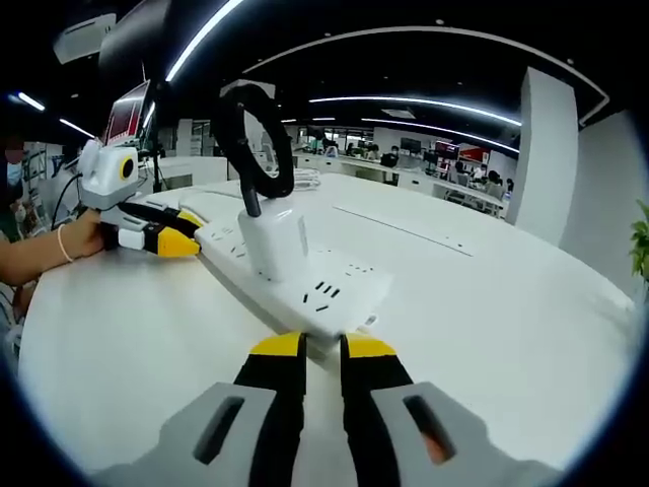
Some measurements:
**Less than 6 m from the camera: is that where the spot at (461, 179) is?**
yep

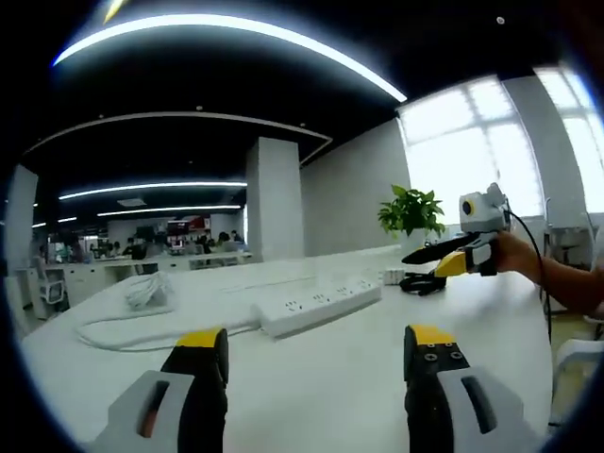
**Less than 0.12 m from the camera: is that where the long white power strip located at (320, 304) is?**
nope

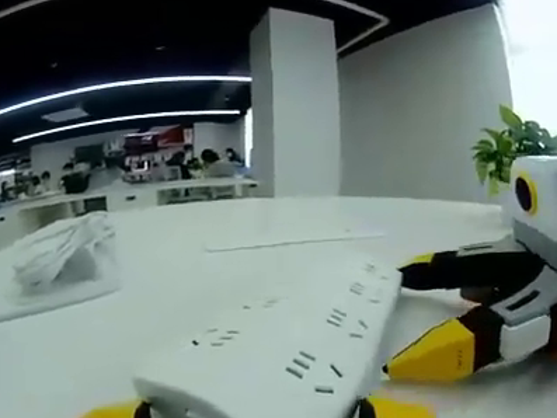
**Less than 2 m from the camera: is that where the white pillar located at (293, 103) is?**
nope

